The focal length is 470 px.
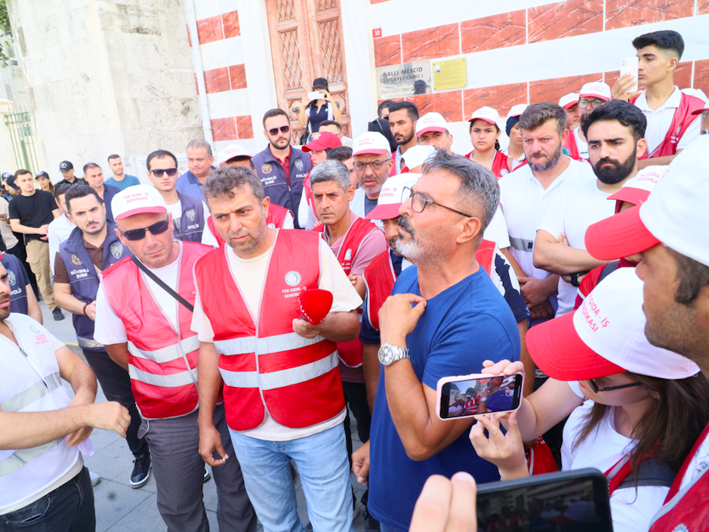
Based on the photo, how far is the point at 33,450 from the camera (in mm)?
2199

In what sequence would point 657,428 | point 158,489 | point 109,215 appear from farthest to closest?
point 109,215 > point 158,489 > point 657,428

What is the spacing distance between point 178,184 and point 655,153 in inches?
204

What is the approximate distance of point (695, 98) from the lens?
4337 millimetres

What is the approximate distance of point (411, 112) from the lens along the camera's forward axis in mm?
5216

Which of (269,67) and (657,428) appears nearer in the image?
(657,428)

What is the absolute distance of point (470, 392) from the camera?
1.45 meters

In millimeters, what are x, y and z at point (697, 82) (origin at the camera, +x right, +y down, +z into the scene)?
(4316, -2308, 5910)

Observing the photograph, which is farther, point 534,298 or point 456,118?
point 456,118

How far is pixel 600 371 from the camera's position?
138 cm

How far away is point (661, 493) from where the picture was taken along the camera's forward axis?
1242mm

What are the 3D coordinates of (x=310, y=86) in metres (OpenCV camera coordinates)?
(-0.89, -3.63, 9.41)

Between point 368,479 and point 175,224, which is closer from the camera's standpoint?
point 368,479

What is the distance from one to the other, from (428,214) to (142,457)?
11.0 feet

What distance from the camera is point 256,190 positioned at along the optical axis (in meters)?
2.57

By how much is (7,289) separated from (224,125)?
890 centimetres

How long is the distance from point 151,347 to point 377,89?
22.8ft

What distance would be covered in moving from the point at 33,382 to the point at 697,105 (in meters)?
5.44

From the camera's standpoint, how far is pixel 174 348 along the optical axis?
270 centimetres

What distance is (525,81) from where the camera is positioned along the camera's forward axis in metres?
6.94

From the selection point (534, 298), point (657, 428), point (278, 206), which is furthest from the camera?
point (278, 206)

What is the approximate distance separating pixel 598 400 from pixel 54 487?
8.07 feet

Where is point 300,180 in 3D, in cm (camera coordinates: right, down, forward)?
(-67, -106, 576)
